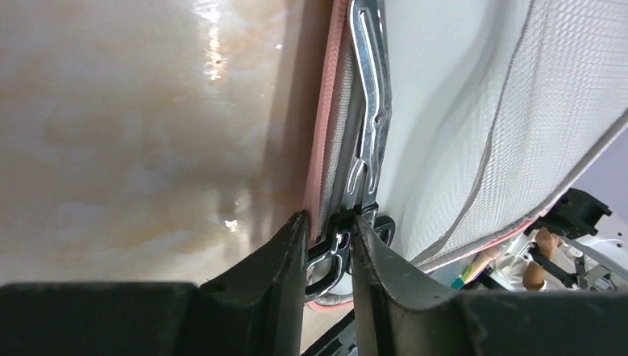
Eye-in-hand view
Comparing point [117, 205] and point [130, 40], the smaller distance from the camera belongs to point [130, 40].
